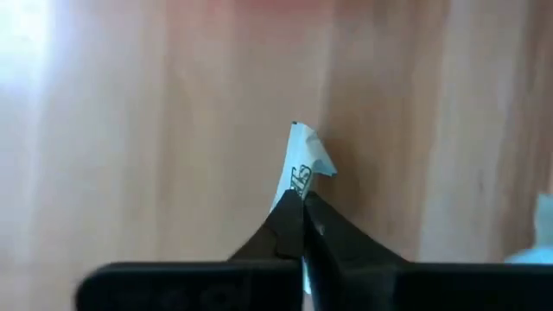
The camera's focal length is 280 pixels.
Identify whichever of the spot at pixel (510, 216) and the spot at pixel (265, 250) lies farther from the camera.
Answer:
spot at pixel (510, 216)
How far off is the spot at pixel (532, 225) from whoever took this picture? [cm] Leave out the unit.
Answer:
10.8
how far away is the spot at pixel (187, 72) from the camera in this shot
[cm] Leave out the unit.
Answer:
12.6
